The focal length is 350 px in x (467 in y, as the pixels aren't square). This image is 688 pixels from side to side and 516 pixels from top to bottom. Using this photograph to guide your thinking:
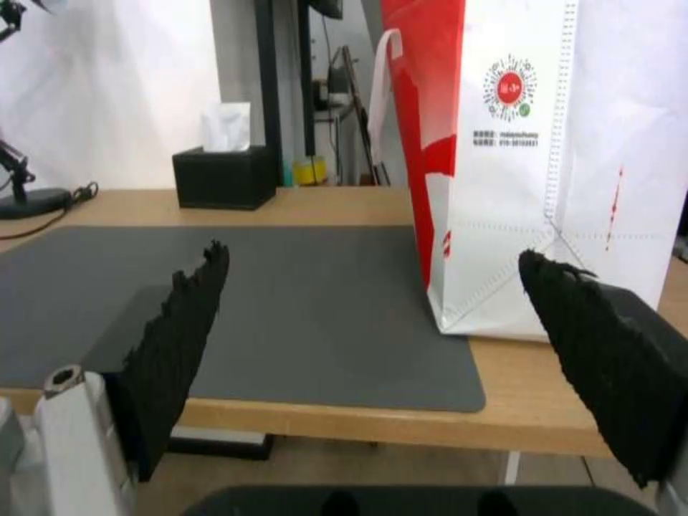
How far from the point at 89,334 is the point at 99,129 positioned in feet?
2.422

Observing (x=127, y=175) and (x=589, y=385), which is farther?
(x=127, y=175)

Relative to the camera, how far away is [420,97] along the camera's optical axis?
373 mm

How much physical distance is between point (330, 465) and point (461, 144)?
44.56 inches

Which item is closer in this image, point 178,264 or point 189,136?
point 178,264

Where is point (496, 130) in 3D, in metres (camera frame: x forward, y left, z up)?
(0.331, -0.143, 0.092)

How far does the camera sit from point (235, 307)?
0.467 meters

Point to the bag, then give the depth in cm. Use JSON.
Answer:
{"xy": [545, 165], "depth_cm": 32.7}

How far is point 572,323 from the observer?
0.101 m

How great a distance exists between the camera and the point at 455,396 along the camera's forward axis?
33.2cm

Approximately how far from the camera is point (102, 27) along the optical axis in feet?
2.941

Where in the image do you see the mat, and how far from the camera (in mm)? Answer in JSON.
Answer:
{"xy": [301, 315], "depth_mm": 446}

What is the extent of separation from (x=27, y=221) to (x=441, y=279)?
0.931 metres

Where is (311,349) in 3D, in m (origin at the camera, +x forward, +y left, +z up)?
(0.395, 0.039, -0.077)

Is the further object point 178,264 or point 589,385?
point 178,264

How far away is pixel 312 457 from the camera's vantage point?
4.189ft

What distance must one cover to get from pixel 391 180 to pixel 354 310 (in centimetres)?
279.7

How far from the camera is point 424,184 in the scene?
1.254 ft

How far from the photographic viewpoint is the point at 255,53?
1085 mm
